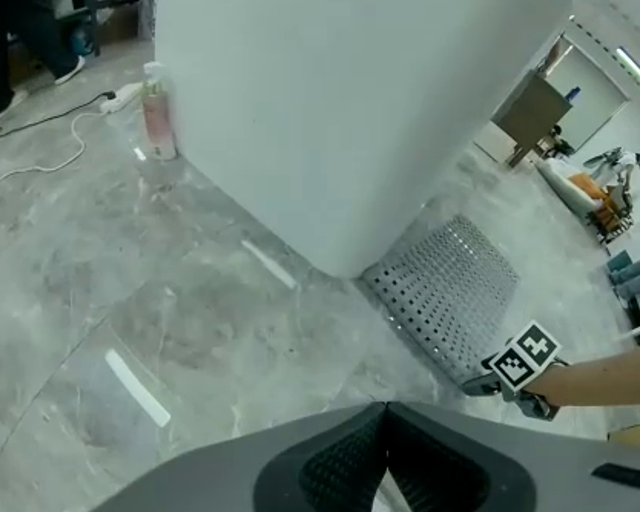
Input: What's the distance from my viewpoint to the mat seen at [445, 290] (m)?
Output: 0.558 m.
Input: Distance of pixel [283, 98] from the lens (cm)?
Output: 32.8 cm.
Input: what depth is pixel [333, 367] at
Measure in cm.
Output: 39.9 cm.
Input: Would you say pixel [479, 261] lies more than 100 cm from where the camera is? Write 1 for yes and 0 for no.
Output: 0
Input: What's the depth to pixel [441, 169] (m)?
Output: 0.310 m.
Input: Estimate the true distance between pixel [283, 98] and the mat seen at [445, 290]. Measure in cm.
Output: 56.5 cm.
